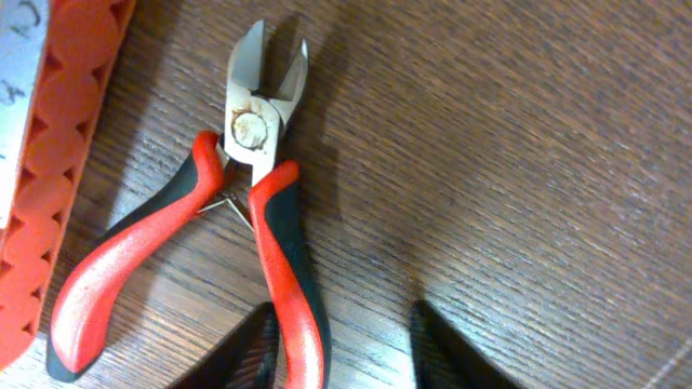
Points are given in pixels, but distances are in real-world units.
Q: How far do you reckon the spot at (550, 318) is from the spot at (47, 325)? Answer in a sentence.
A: The 3D distance between the spot at (550, 318) and the spot at (47, 325) comes to 152mm.
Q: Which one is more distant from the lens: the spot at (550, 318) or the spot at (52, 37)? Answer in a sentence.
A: Seen from the camera, of the spot at (550, 318) and the spot at (52, 37) the further one is the spot at (550, 318).
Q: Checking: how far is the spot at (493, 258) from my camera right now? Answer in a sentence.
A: Seen from the camera, the spot at (493, 258) lies at a depth of 95mm.
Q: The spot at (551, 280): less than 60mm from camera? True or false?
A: false
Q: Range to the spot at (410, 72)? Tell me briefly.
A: The depth at the spot at (410, 72) is 85mm.
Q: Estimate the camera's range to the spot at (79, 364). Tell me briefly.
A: From the lens, the spot at (79, 364) is about 100mm away.
